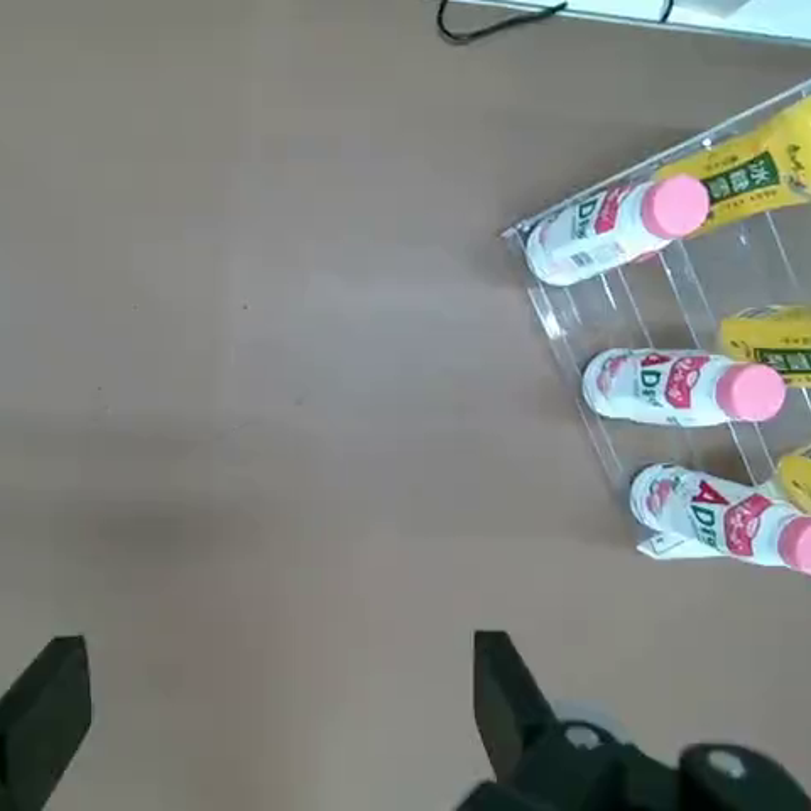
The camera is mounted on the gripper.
width of the round pink cap at x=676, y=206 (inches) = 1.7
line length the round pink cap at x=676, y=206 to the bottle at x=680, y=502 (inches) = 10.5
